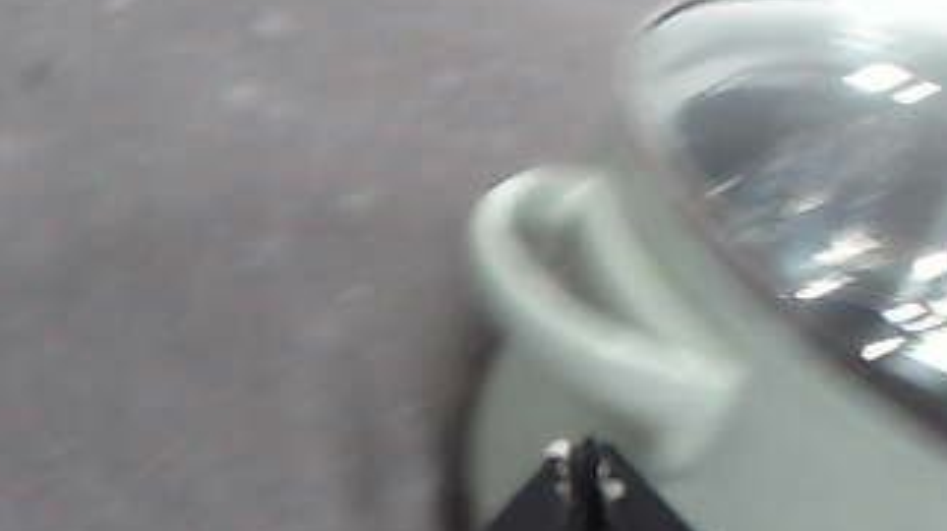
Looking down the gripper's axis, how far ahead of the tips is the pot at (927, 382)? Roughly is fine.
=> Approximately 4 inches
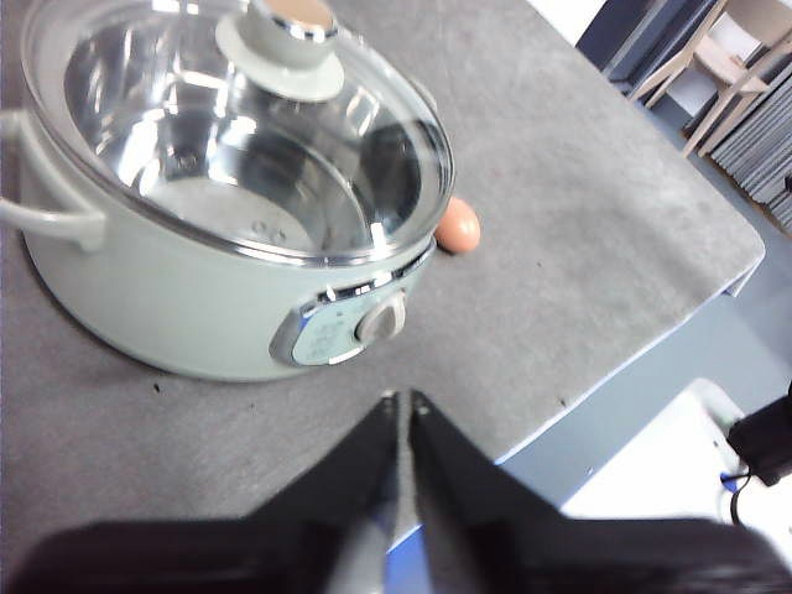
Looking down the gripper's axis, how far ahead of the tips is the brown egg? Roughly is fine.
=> Approximately 16 inches
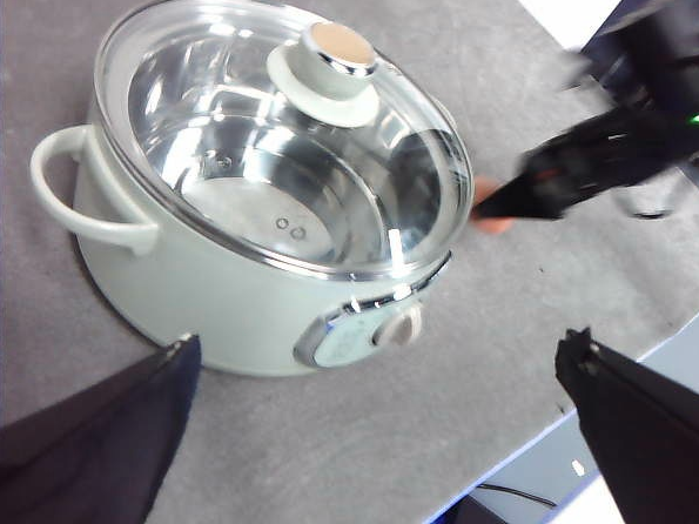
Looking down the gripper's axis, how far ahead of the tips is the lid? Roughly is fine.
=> Approximately 12 inches
